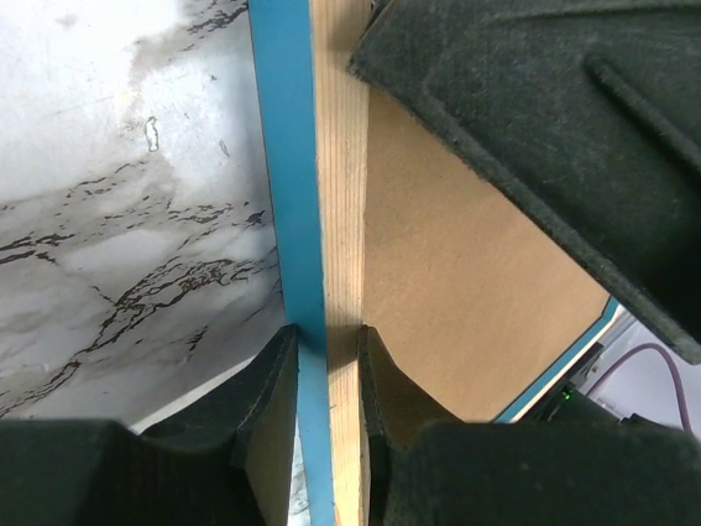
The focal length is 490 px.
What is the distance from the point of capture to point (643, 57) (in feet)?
0.23

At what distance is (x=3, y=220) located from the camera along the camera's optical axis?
8.4cm

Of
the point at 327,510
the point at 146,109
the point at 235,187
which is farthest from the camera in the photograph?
the point at 327,510

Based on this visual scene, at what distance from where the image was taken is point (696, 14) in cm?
6.7

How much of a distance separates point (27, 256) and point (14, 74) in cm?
3.2

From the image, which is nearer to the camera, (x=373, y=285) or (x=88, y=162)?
(x=88, y=162)

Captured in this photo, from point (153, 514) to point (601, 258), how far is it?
0.07 metres

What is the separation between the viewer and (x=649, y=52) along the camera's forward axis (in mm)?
69

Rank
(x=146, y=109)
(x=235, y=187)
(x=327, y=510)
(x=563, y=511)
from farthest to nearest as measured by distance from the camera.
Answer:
(x=327, y=510) > (x=235, y=187) > (x=146, y=109) > (x=563, y=511)

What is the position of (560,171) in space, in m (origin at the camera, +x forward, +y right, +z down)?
(0.076, 0.033, -0.014)

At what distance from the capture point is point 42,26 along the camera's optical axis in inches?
2.94

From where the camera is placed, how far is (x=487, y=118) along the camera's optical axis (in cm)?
7.4

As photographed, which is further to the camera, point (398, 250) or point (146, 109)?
point (398, 250)

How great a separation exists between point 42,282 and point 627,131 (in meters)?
0.11

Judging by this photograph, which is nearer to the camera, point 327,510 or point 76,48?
point 76,48

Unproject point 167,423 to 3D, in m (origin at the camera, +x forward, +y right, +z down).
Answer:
(0.076, -0.029, 0.026)

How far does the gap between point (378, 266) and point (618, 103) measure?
91 mm

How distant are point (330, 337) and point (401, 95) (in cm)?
7.8

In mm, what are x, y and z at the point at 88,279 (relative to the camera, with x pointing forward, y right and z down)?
(100, -54, 3)

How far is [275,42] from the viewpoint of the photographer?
9.3 centimetres

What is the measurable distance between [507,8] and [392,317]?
0.395 feet

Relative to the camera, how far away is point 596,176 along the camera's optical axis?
0.07m

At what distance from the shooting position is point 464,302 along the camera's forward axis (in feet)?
0.69
